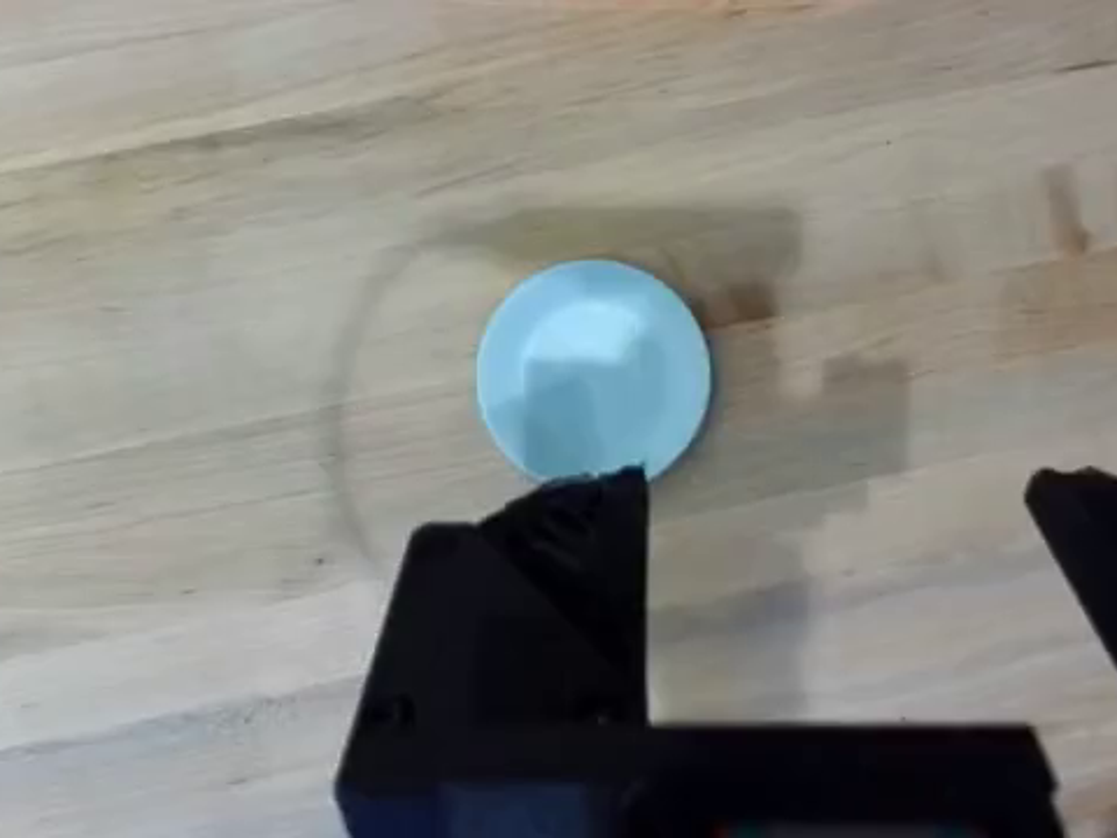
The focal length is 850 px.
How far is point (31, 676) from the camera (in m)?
0.43
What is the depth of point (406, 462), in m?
0.43
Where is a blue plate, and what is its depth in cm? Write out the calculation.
Location: (596, 371)
Edges: (475, 373), (710, 367)
Span in pixels = sqrt((710 - 475)^2 + (373 - 367)^2) = 235 px
Actual span: about 11.6 cm
Depth = focal length * actual span / span in pixels = 850 * 11.6 / 235 = 42.0 cm
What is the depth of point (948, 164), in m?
0.42
